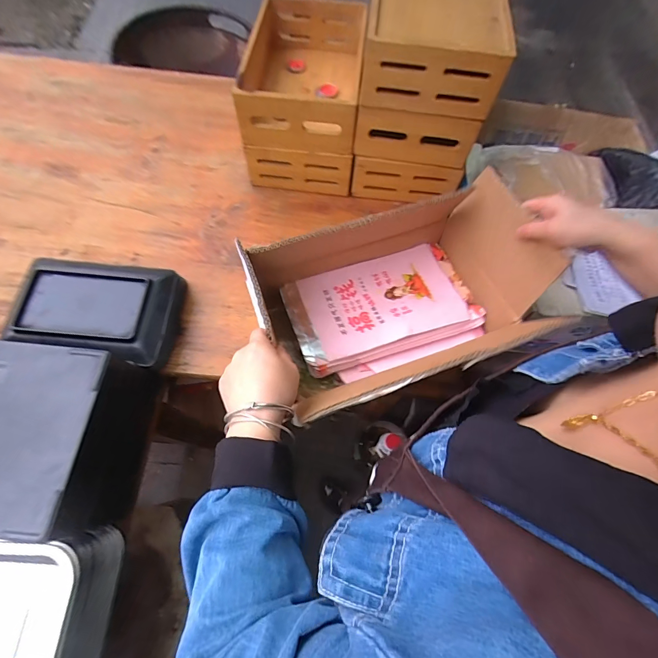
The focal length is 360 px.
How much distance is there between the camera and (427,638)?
131 mm

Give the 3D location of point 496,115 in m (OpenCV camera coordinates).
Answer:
(0.374, -0.474, 0.801)

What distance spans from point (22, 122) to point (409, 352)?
3.221 feet

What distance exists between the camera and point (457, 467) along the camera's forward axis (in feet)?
0.64

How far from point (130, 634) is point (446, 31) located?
1600 millimetres

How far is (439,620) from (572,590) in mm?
48

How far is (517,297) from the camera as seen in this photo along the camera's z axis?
20.29 inches

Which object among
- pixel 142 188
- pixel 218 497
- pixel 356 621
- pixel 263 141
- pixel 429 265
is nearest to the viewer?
pixel 356 621

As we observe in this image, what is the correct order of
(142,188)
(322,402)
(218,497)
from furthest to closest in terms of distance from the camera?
(142,188)
(322,402)
(218,497)

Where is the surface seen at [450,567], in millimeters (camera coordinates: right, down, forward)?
(53, 104, 156)

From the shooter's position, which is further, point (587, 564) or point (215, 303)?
point (215, 303)

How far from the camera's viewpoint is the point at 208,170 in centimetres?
77.8

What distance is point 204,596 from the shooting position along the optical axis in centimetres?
24.7

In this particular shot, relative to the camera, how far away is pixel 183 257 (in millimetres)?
687

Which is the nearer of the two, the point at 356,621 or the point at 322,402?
the point at 356,621

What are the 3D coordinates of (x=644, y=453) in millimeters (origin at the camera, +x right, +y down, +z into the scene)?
(127, 50, 145)

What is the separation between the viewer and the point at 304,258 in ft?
1.79

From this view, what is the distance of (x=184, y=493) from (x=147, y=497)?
4.56 inches

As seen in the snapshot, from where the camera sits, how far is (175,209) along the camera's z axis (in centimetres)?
73.1

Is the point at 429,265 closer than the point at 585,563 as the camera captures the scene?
No

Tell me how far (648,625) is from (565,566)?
23 mm

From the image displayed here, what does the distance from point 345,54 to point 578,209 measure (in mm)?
634

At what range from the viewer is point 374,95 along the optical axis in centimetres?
57.0
